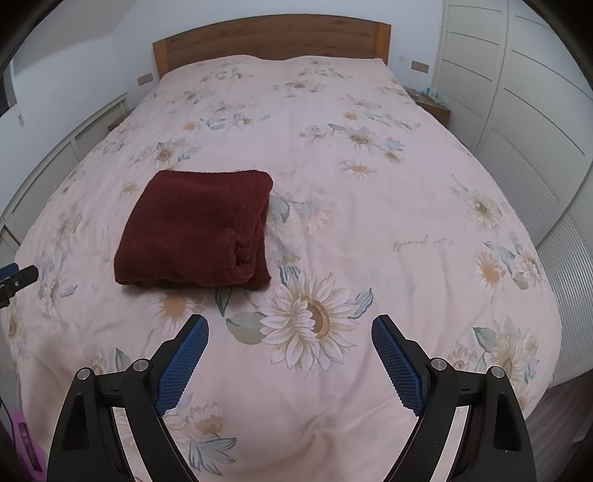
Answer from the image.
The segment joining the cloth near (199, 229) and the surface at (401, 165) has a length of 479 mm.
The range from the camera to the cloth near (199, 229) is 292 mm.
The distance between the camera and the surface at (401, 165) comes out to 489 mm.
The camera depth at the surface at (154, 88) is 1051 mm.
Along the camera's viewing axis, the surface at (126, 145) is 660 mm out.
From the viewpoint of this photo, the surface at (119, 295) is 308 mm away.
Seen from the camera, the surface at (361, 300) lies at a depth of 305 mm.
